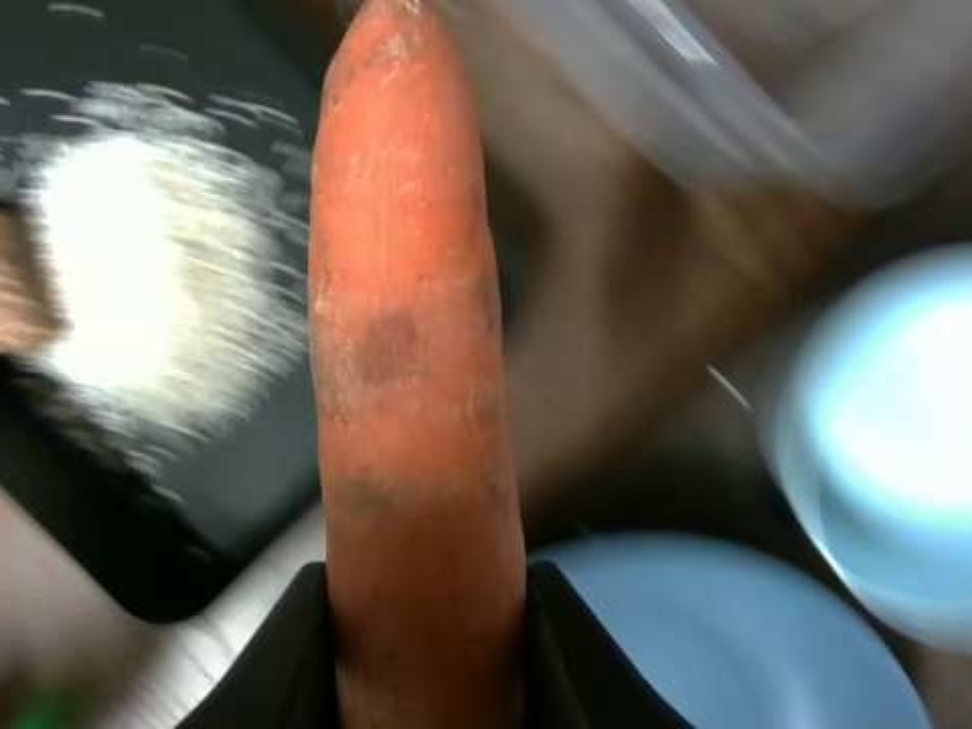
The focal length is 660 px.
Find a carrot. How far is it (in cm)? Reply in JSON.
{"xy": [406, 347], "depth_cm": 8.0}
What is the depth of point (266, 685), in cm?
6.0
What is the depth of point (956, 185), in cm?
24.6
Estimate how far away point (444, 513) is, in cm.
7.9
